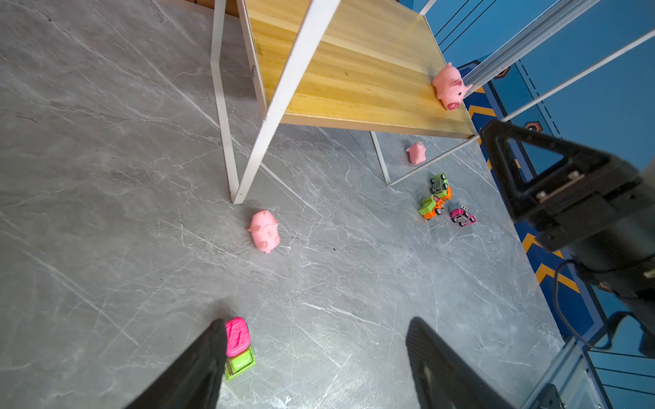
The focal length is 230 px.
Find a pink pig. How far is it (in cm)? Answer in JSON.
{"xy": [449, 86], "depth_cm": 26.7}
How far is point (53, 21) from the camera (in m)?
0.25
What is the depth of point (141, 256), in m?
0.23
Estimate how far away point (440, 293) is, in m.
0.41
